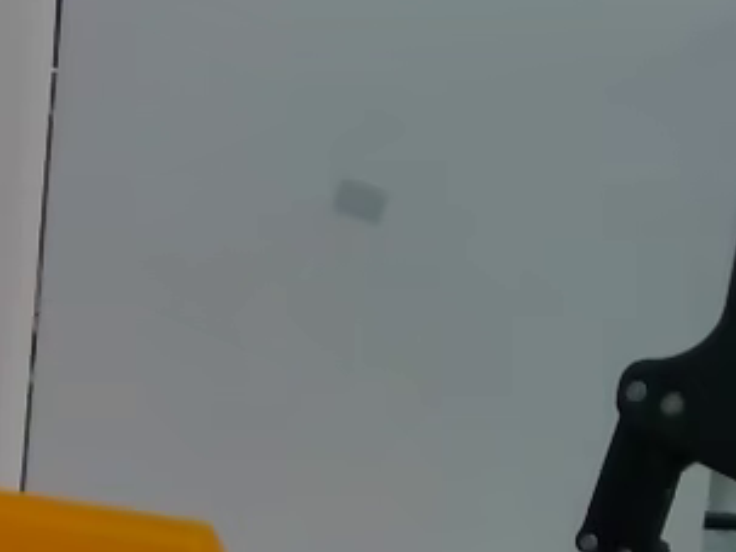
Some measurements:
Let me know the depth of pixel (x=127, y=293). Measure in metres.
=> around 0.85 m
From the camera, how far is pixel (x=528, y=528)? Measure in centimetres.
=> around 81 cm
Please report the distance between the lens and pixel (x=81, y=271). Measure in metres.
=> around 0.86 m
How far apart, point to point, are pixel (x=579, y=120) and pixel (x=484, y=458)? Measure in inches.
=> around 7 in
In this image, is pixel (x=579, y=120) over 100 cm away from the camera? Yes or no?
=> no
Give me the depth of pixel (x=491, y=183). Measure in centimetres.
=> around 81 cm
